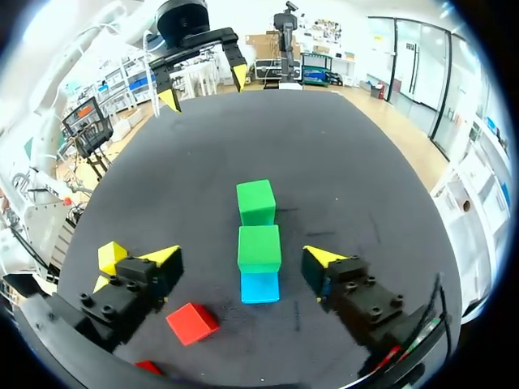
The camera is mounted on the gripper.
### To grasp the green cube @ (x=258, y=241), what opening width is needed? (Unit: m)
about 0.028 m

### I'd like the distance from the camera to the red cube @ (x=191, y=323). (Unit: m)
about 0.099 m

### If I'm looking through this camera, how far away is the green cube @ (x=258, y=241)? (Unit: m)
about 0.117 m

